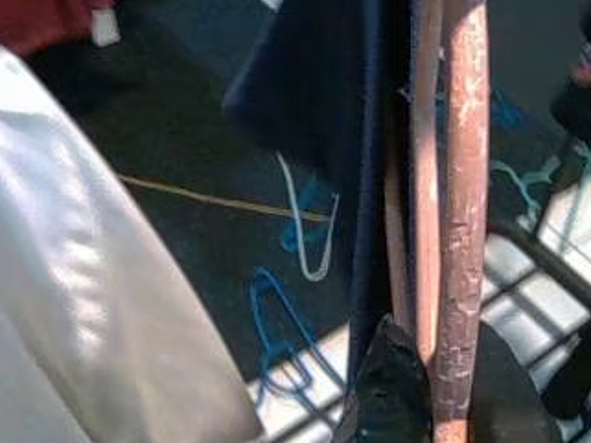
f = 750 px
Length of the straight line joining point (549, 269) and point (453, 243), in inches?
It comes to 41.9 inches.

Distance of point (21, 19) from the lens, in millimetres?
The camera is 1099 millimetres from point (21, 19).

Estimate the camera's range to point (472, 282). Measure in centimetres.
7.2 centimetres.

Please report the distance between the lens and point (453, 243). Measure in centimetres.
I'd say 7.2 centimetres.

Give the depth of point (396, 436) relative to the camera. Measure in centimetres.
Maybe 7.3 centimetres.

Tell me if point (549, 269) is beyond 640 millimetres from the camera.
yes

